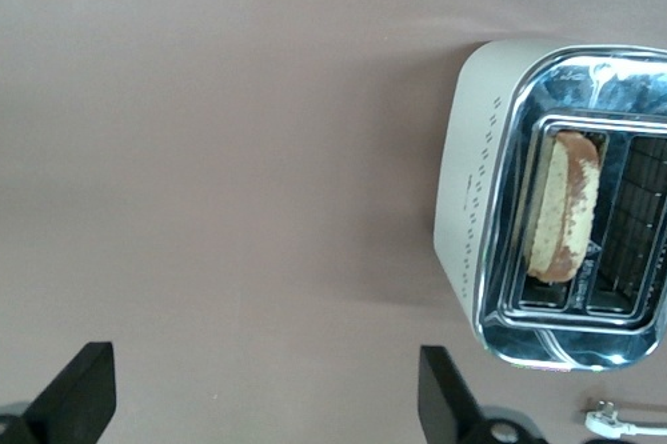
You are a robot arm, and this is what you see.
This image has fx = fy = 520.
End to end, the bread spans about 10.3 cm.
The Euclidean distance from the bread at [567, 183] to the toaster at [651, 107] measures 8.3 cm.
